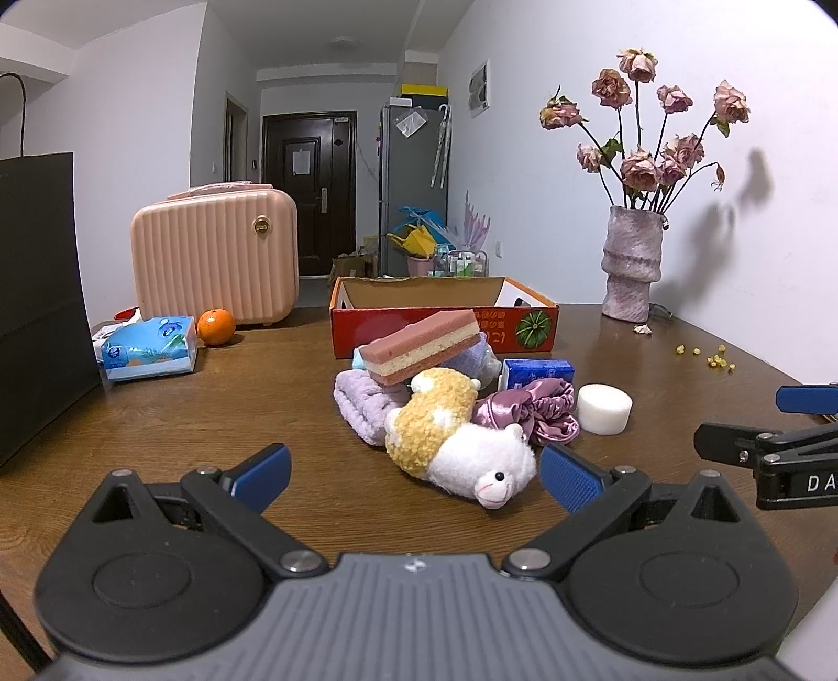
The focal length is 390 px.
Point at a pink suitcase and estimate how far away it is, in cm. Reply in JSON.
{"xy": [215, 262], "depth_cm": 58.2}
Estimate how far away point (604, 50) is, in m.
0.903
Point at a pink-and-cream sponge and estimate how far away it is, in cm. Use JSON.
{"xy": [425, 354], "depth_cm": 33.7}
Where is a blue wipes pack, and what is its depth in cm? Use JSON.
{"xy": [150, 349], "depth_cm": 43.0}
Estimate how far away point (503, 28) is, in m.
1.600
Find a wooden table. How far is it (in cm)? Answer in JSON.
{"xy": [210, 419], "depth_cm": 37.0}
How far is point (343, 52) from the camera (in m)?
3.289
